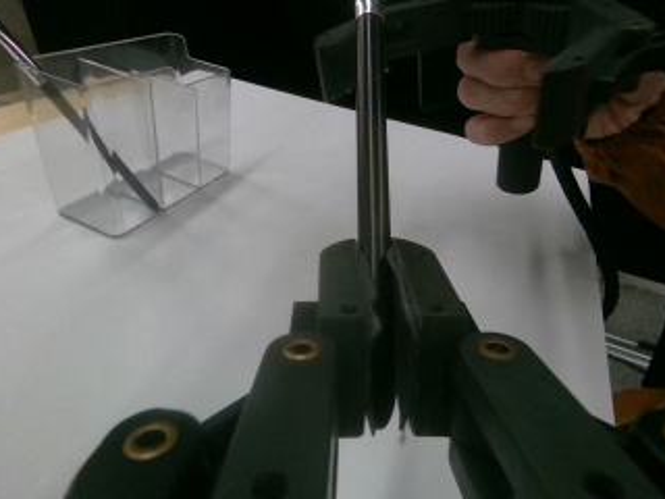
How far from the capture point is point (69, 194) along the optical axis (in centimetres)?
28.9

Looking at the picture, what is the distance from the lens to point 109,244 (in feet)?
0.948

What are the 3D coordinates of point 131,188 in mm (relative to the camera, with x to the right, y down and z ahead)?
(-129, -39, 288)

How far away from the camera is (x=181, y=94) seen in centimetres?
29.8

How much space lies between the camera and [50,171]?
0.282 meters

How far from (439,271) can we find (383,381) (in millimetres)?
25

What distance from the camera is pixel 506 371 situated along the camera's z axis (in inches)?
2.59

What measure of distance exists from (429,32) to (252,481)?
21.0cm

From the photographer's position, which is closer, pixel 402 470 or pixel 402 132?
pixel 402 470

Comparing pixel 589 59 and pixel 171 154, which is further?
pixel 171 154

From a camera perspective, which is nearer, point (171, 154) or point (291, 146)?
point (171, 154)

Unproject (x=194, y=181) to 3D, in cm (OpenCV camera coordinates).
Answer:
(-10.6, -5.2, 34.5)

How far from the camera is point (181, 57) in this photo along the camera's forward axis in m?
0.344

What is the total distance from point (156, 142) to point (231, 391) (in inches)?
6.77

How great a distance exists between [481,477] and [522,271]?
284 mm

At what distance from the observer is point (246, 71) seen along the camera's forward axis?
3.420 ft

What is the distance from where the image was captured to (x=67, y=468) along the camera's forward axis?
17.6cm

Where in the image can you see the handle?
[368, 136]
